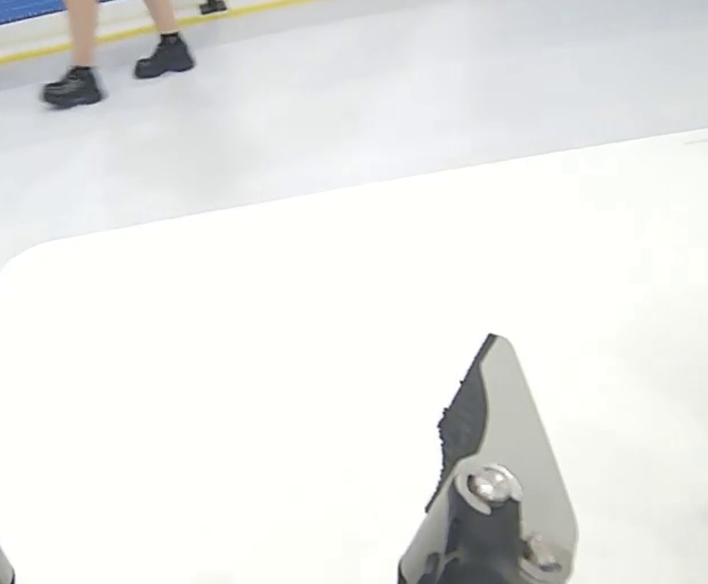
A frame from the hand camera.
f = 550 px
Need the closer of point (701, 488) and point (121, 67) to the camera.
Point (701, 488).
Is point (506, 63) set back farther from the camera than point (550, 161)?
Yes.
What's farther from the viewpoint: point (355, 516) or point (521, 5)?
Point (521, 5).
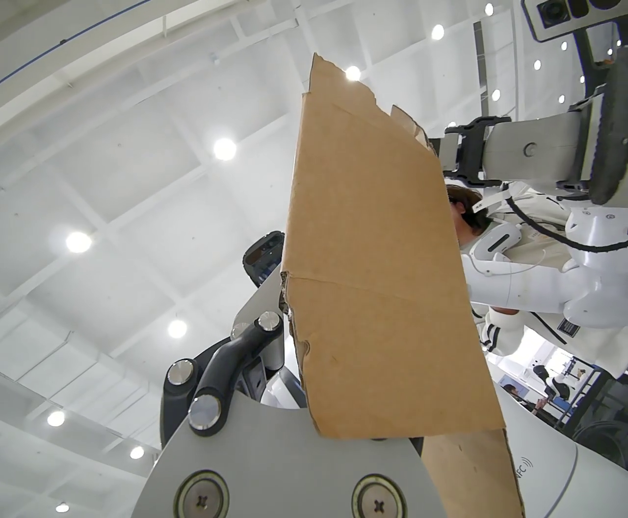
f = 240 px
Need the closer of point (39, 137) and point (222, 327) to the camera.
Point (39, 137).
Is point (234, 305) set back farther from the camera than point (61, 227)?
Yes.
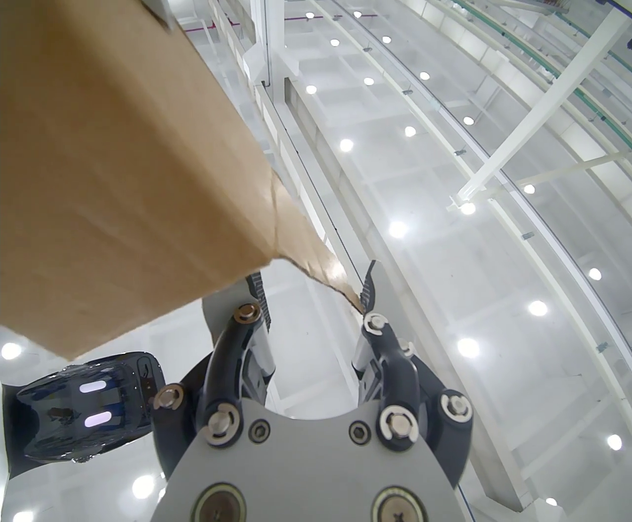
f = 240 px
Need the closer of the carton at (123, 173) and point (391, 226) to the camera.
The carton at (123, 173).
